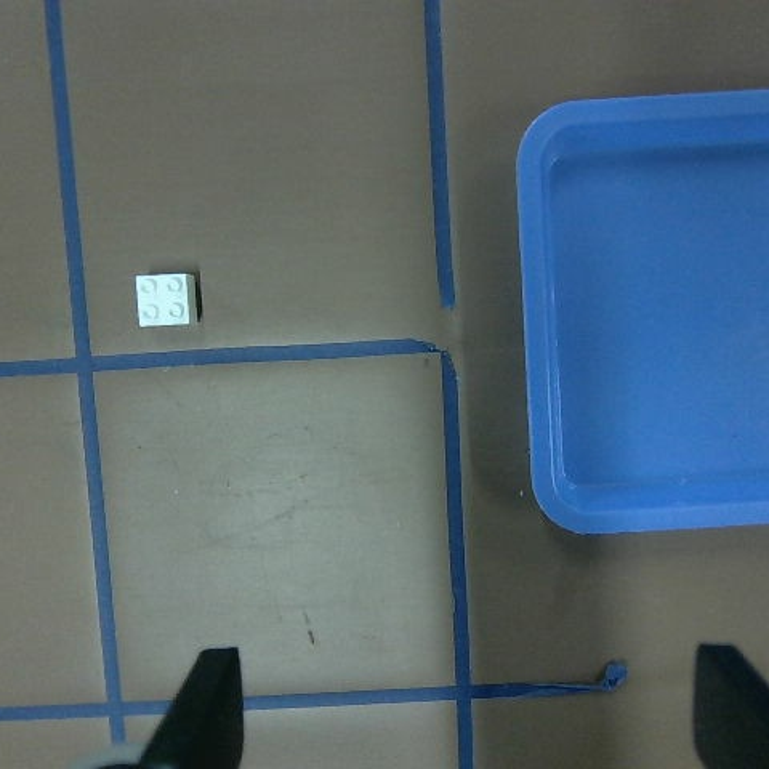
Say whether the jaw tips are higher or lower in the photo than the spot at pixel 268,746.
The jaw tips are higher in the photo.

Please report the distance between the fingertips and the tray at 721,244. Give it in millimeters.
The gap between the jaw tips and the tray at 721,244 is about 402 mm.

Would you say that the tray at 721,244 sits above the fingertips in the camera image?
Yes.

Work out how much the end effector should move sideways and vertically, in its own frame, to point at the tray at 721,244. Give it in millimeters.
To center the tray at 721,244 on the tool axis, the gripper moves 184 mm right and 113 mm up.

